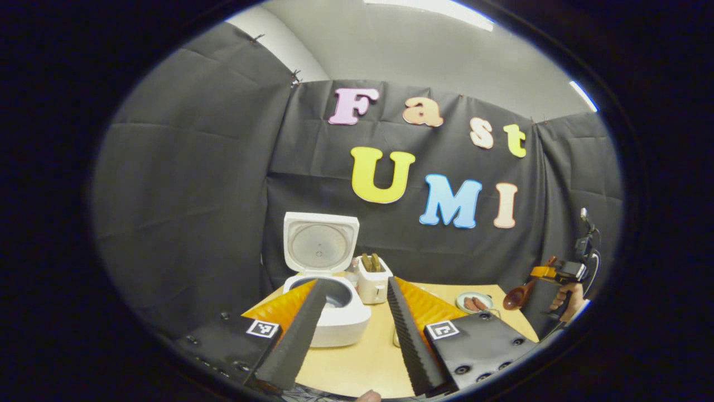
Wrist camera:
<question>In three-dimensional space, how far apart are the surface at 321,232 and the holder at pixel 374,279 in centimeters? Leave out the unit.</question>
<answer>32.6</answer>
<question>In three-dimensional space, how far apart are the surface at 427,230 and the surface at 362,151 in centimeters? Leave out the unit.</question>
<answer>67.1</answer>
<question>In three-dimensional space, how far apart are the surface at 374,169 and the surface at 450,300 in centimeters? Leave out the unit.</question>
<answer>96.4</answer>
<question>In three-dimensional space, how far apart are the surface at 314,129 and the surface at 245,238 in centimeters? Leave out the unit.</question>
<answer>93.4</answer>
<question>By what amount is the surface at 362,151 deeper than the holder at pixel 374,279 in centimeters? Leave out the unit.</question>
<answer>35.2</answer>
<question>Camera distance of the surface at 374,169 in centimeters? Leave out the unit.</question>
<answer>105.1</answer>
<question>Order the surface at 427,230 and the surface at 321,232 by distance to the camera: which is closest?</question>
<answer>surface at 321,232</answer>
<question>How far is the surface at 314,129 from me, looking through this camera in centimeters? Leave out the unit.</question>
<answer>110.9</answer>
